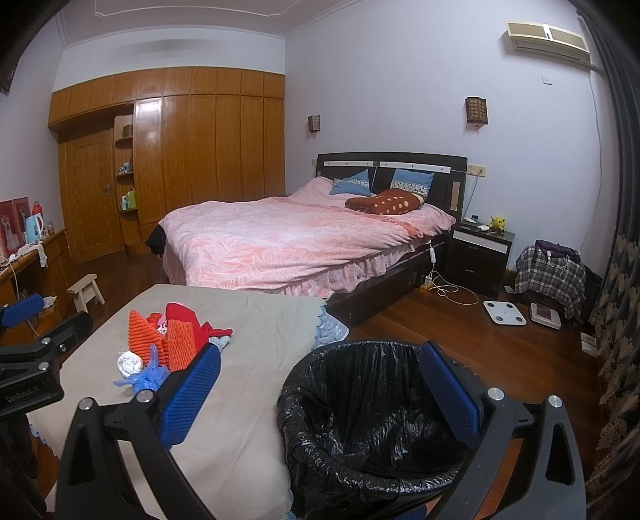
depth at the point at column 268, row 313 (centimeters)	58
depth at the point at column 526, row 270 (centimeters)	135
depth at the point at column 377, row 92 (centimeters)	216
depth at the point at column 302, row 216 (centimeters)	160
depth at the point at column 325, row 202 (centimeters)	218
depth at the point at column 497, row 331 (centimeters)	120
